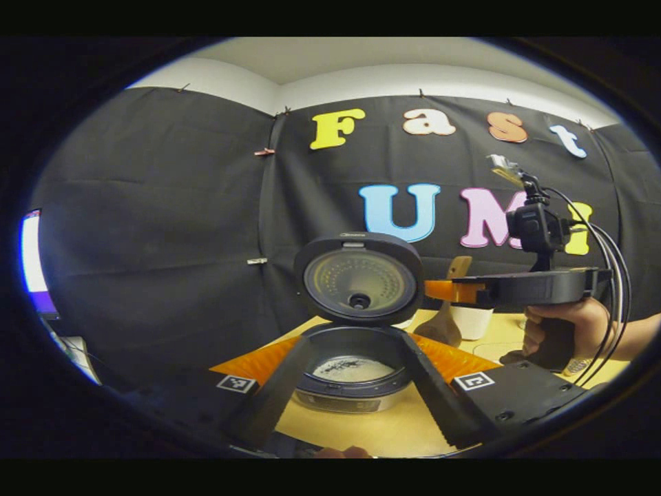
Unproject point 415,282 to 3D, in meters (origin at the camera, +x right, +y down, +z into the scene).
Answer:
(0.150, 0.070, 0.362)

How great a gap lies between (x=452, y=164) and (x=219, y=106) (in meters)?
1.167

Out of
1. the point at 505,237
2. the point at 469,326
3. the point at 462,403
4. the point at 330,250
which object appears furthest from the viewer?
the point at 505,237

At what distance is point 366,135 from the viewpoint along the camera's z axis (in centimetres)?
88.9

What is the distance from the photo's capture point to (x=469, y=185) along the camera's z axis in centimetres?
74.2

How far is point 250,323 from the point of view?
1115 millimetres

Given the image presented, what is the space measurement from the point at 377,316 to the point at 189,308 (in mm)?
852

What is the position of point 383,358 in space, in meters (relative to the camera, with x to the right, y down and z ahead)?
(0.114, 0.284, 0.427)

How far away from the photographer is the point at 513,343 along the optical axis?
1.502ft

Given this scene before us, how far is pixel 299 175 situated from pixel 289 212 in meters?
0.215

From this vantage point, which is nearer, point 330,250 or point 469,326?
point 330,250

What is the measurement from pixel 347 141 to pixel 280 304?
1023mm

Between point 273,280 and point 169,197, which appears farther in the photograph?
point 273,280

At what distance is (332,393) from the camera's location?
10.25 inches

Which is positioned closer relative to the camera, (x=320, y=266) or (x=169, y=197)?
(x=320, y=266)

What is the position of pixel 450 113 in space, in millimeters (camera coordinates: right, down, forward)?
(533, -720, 717)

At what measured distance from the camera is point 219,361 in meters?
0.922

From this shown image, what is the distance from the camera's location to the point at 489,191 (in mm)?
708

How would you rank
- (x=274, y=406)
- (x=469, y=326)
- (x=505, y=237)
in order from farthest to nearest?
(x=505, y=237) → (x=469, y=326) → (x=274, y=406)

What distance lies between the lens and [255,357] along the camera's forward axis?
0.111 meters

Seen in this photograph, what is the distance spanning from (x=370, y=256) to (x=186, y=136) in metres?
0.993

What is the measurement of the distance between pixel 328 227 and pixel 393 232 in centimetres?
29.2

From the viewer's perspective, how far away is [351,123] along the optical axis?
2.980 feet
